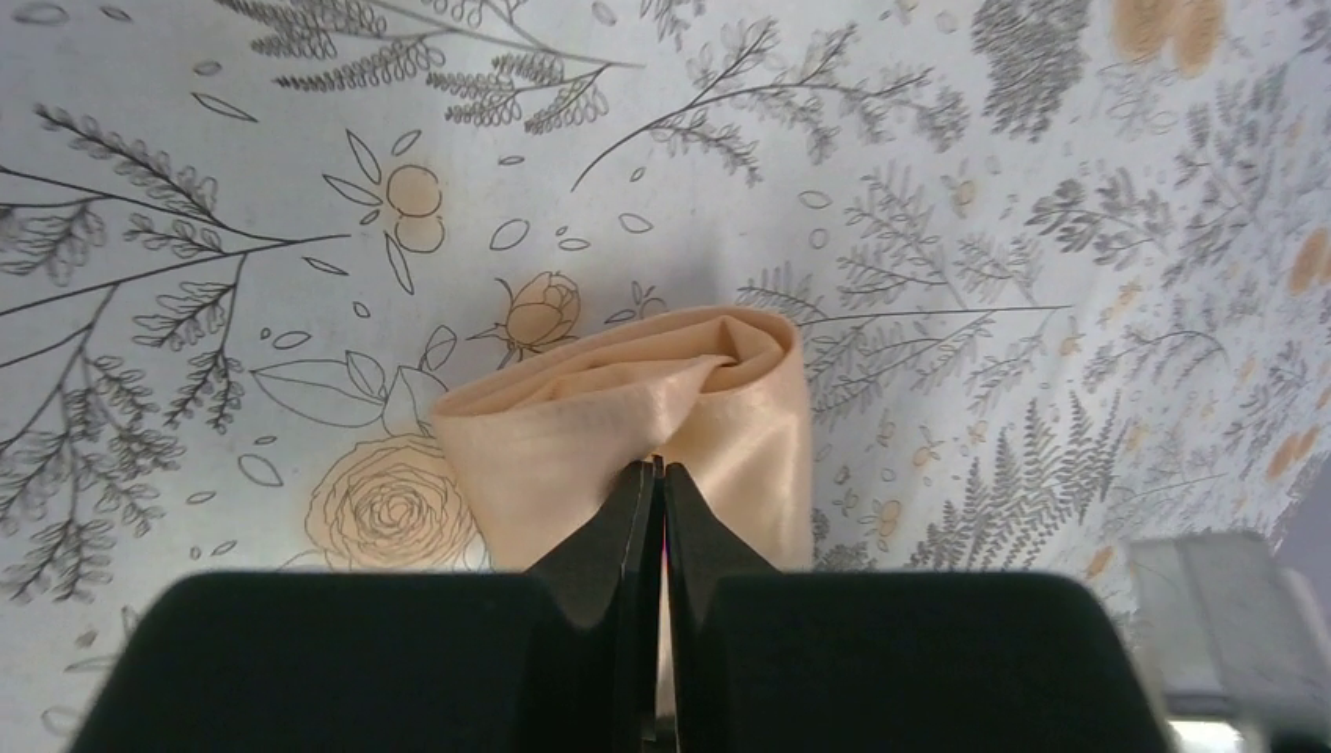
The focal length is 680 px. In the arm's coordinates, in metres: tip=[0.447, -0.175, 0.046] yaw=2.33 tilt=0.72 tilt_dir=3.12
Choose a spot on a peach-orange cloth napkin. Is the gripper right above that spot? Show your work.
Peach-orange cloth napkin: pixel (681, 388)
Going straight down, the gripper lands at: (595, 417)
Error right in the image ≈ 0.004 m
Error up in the image ≈ 0.020 m
Image right, in the arm's axes = (cos(yaw), sin(yaw)) = (cos(2.33), sin(2.33)) = (-0.688, 0.725)
Image up, in the arm's axes = (-sin(yaw), cos(yaw)) = (-0.725, -0.688)
Move = error right * image right + error up * image up = 0.004 * (-0.688, 0.725) + 0.020 * (-0.725, -0.688) = (-0.017, -0.011) m
Target = tip + move = (0.447, -0.175) + (-0.017, -0.011) = (0.430, -0.186) m
Length of the move = sqrt((-0.017)^2 + (-0.011)^2) = 0.02025 m
Lined up (within 0.02 m)? 0.02025 >= 0.02, so no
